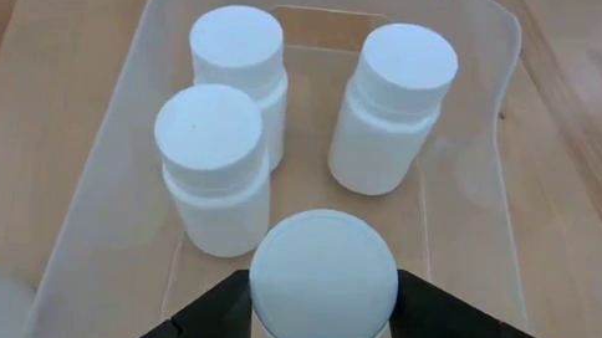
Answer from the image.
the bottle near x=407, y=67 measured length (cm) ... 7.8
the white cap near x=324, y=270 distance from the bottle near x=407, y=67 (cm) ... 9.6
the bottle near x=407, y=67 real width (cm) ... 3.8
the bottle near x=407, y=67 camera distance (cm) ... 14.9
